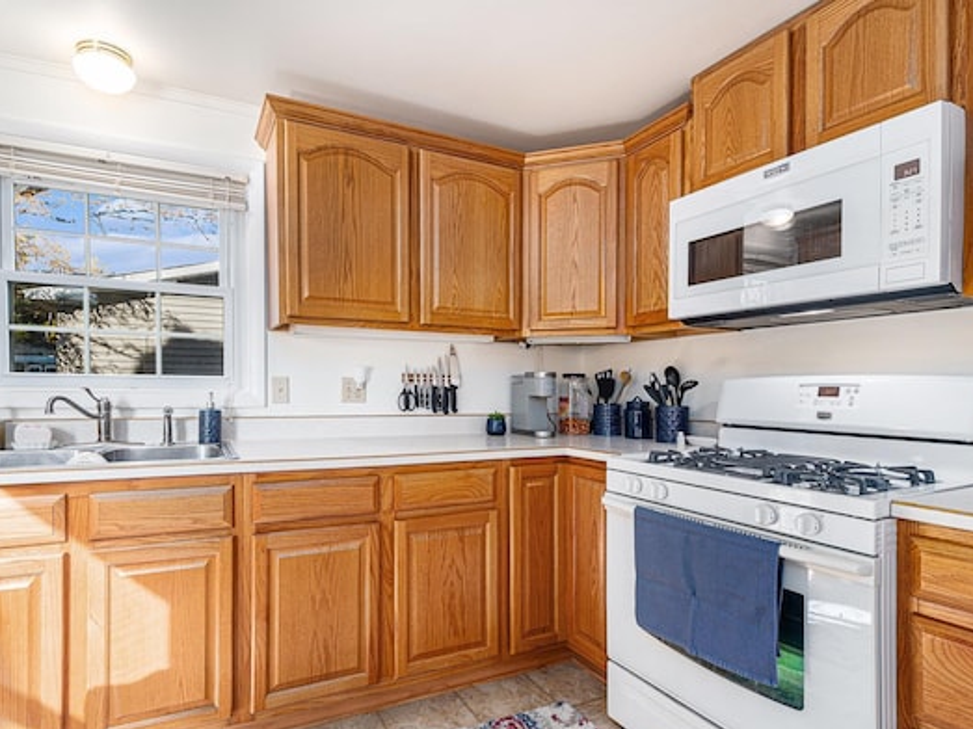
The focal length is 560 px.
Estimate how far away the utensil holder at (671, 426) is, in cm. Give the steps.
Endpoints: (671, 405), (671, 443)
Actual size: about 16.6 cm
Size in pixels = 443 - 405 = 38 px
Distance = focal length * actual size / size in pixels = 560 * 16.6 / 38 = 244.6 cm
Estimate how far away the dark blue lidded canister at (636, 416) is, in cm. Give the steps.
Endpoints: (638, 397), (638, 439)
Actual size: about 19.5 cm
Size in pixels = 439 - 397 = 42 px
Distance = focal length * actual size / size in pixels = 560 * 19.5 / 42 = 260.0 cm
